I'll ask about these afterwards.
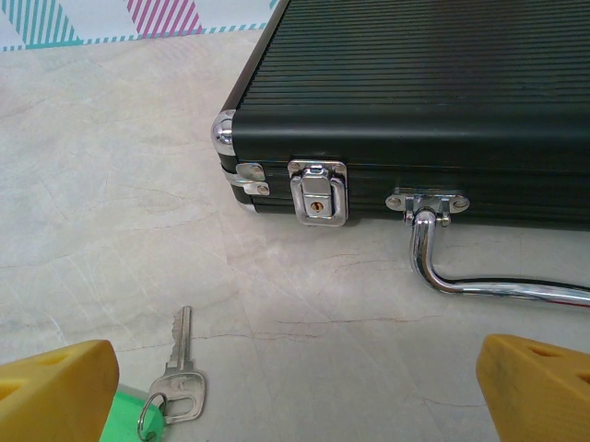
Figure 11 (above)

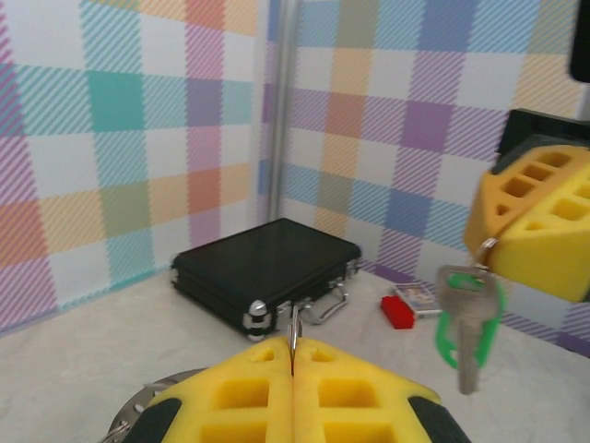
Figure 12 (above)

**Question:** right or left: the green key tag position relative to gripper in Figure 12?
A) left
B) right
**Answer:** B

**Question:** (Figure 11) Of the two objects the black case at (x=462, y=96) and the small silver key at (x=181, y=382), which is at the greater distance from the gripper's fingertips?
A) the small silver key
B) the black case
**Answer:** B

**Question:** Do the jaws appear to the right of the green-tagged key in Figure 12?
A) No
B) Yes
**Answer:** A

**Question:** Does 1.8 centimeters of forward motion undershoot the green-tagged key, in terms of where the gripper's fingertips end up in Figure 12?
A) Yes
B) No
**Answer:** A

